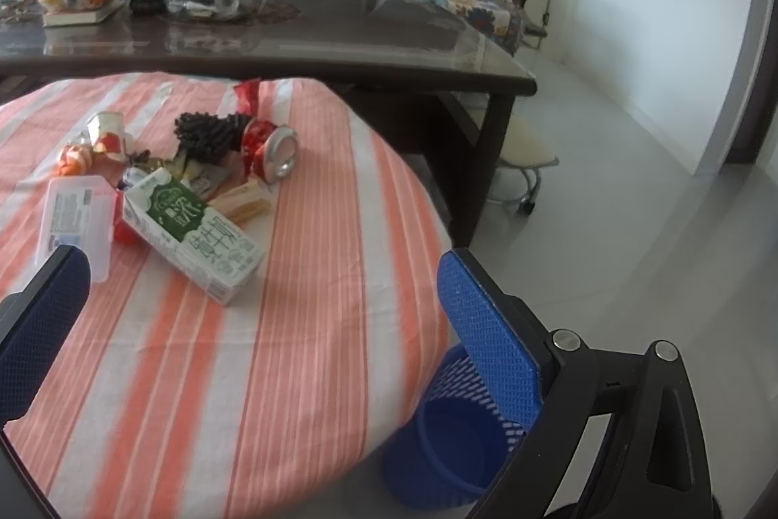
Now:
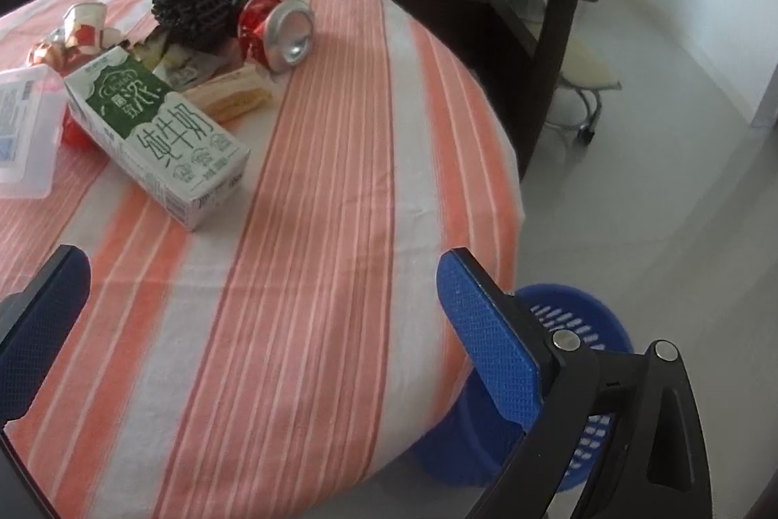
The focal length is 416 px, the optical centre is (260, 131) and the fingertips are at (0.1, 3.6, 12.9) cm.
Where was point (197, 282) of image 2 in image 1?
[234, 340]
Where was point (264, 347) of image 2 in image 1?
[287, 379]
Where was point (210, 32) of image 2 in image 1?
[220, 152]
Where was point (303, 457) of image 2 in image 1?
[321, 445]
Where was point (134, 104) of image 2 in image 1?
[182, 215]
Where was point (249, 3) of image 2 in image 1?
[248, 126]
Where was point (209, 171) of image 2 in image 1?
[242, 266]
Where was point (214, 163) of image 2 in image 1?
[244, 260]
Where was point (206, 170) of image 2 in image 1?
[240, 265]
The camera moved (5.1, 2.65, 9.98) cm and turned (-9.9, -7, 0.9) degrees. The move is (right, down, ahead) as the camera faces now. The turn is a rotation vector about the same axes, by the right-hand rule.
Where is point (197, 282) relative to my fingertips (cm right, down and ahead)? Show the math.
Match in image 1: (234, 340)
Lens distortion: large, but it mostly cancels out here
Corrected for the turn = (234, 340) rotated by (9.9, 7, -0.9) degrees = (288, 256)
Shift in x = 288 - 197 = 91 px
Pixels from centre = 288 - 260 = 28 px
Depth = (focal length * move right - pixels from centre * move ahead) / shift = (416 * 5.1 - 28 * 9.98) / 91 = (2121.6 - 279.44) / 91 = 1842.16 / 91 = 20.2 cm
Right of the camera: about -3.3 cm
Down from the camera: about 7.7 cm
From the fingertips = (right, down, depth) - fingertips = (-3.3, 7.7, 20.2) - (0.1, 3.6, 12.9) = (-3.4, 4.1, 7.3) cm
Would the fingertips close on that exact spot? no
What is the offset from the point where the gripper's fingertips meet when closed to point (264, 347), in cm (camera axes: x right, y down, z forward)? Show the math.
Match in image 1: (287, 379)
Lens distortion: large, but it mostly cancels out here
Corrected for the turn = (287, 379) rotated by (9.9, 7, -0.9) degrees = (338, 292)
Shift in x = 338 - 264 = 74 px
Pixels from centre = 338 - 260 = 78 px
Depth = (focal length * move right - pixels from centre * move ahead) / shift = (416 * 5.1 - 78 * 9.98) / 74 = (2121.6 - 778.44) / 74 = 1343.16 / 74 = 18.2 cm
Right of the camera: about 0.2 cm
Down from the camera: about 10.5 cm
From the fingertips = (right, down, depth) - fingertips = (0.2, 10.5, 18.2) - (0.1, 3.6, 12.9) = (0.1, 6.9, 5.3) cm
Would the fingertips close on that exact spot? no
